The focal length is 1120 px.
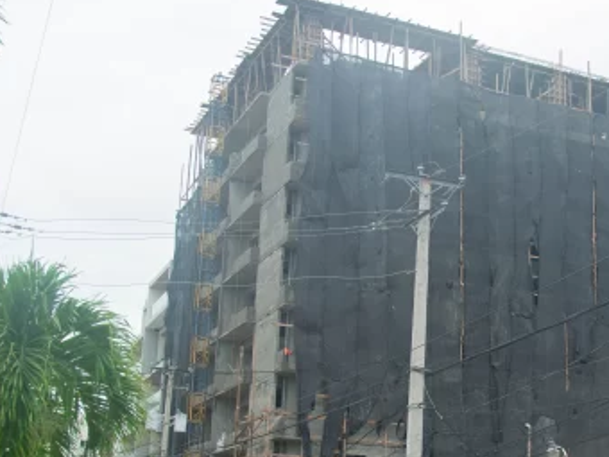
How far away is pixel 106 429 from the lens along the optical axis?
41.8ft

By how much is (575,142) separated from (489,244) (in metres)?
7.69

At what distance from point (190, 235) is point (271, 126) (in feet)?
42.2

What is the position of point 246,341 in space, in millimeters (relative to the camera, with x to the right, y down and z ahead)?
(-2850, 5601, 55964)

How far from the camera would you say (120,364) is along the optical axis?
41.8 feet

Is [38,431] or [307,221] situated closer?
[38,431]

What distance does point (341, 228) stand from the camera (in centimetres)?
4872

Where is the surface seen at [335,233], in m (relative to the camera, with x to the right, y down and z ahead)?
(1.37, 0.23, 48.49)

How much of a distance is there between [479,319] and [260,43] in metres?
18.1

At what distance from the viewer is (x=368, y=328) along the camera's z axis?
1890 inches

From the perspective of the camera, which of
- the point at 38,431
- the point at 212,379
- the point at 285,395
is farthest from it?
the point at 212,379

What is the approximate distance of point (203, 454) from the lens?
54.9 metres

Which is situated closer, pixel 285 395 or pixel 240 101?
pixel 285 395

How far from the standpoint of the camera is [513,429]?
48479 mm

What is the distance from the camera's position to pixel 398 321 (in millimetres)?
48532

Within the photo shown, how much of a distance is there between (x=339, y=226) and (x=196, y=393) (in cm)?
1334

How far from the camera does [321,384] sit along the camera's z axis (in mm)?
46684

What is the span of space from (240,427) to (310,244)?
848 centimetres

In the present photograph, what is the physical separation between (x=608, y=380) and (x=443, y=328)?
877cm

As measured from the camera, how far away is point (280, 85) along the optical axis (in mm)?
52191

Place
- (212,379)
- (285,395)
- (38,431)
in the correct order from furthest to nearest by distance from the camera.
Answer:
(212,379)
(285,395)
(38,431)

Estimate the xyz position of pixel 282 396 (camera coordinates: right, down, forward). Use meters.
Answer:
(-0.95, 7.24, 48.28)

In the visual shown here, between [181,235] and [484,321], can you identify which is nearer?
[484,321]
